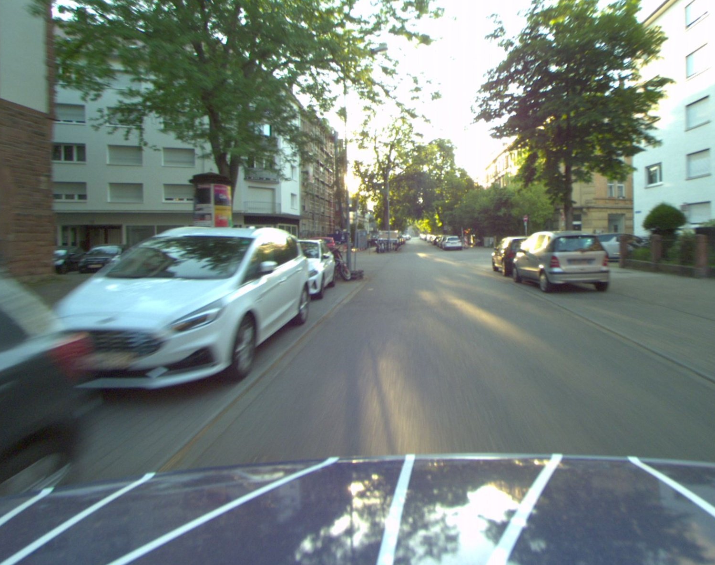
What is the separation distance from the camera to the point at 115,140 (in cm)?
3294

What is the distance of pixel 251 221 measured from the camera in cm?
3608

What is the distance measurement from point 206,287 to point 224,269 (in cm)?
234

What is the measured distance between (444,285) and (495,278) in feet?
10.4

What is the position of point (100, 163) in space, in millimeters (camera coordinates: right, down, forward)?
(-18019, -8655, 32925)

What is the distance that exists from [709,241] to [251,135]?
54.5 ft

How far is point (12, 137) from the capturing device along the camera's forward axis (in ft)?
44.7

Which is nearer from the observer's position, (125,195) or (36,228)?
(36,228)

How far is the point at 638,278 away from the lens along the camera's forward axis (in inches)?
527

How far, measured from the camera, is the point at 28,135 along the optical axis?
1406cm

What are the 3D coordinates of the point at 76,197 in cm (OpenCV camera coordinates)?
(-1957, -622, 3318)

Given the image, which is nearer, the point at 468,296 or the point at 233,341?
the point at 233,341

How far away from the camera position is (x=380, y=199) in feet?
154

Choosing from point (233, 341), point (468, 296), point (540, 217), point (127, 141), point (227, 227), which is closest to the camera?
point (233, 341)

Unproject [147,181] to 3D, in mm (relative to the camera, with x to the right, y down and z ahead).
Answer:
(-15207, -7596, 33683)

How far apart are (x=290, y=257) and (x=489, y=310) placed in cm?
449

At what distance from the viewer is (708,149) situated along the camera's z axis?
64.9ft

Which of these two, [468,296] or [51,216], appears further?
[51,216]

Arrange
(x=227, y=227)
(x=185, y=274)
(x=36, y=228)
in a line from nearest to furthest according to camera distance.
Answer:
1. (x=185, y=274)
2. (x=36, y=228)
3. (x=227, y=227)

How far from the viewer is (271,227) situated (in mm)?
41559

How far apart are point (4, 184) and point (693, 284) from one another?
1987 cm

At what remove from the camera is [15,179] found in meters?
13.8

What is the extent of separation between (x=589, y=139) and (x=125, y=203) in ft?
103
